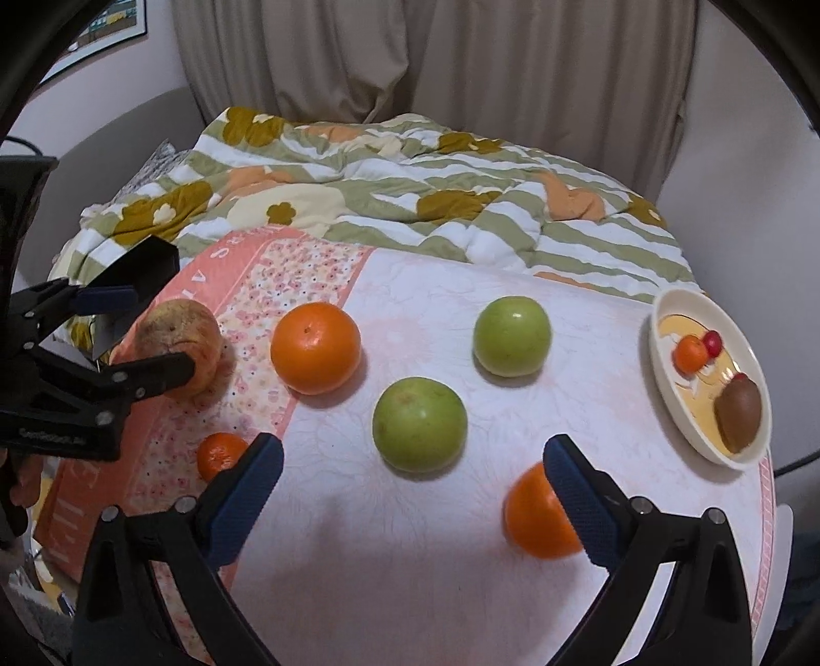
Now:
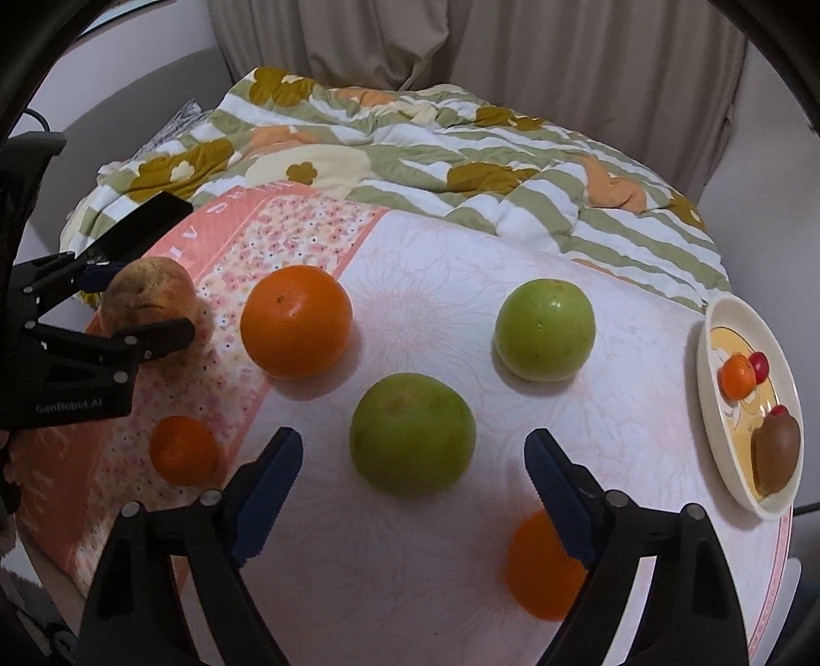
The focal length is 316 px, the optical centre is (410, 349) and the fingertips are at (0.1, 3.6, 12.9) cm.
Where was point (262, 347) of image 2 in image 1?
[294, 370]
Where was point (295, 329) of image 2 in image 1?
[320, 353]
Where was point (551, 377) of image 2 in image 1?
[521, 372]
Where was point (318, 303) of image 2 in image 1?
[336, 331]
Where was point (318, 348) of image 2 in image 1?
[337, 367]
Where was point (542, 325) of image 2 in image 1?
[509, 333]
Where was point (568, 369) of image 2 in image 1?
[533, 365]
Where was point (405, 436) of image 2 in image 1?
[416, 423]
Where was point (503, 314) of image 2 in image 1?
[478, 328]
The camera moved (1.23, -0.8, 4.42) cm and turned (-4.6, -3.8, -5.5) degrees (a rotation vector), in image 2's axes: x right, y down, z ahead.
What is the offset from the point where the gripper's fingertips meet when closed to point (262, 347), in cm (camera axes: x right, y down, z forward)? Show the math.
Same point in image 1: (294, 370)
Lens distortion: too large to triangulate
Estimated depth ≈ 13.3 cm
Right of the camera ≈ -6.8 cm
Down from the camera ≈ -0.1 cm
Offset = (right, down, depth) - fingertips = (-6.8, -0.1, 13.3) - (0.1, 3.6, 12.9) = (-6.9, -3.7, 0.4) cm
Between the fingers? no
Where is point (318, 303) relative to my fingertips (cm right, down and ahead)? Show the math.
Same point in image 1: (336, 331)
Lens distortion: small
Corrected for the turn = (336, 331) rotated by (4.6, 3.8, 5.5) degrees = (360, 300)
Parallax in x = 360 - 318 = 42 px
Pixels from centre = 360 - 410 = -50 px
Depth = (focal length * move right - pixels from centre * move ahead) / parallax = (316 * 1.23 - (-50) * 4.42) / 42 = (388.68 - (-221)) / 42 = 609.68 / 42 = 14.5 cm
Right of the camera ≈ -4.4 cm
Down from the camera ≈ -2.2 cm
Offset = (right, down, depth) - fingertips = (-4.4, -2.2, 14.5) - (0.1, 3.6, 12.9) = (-4.5, -5.8, 1.6) cm
Between the fingers? no
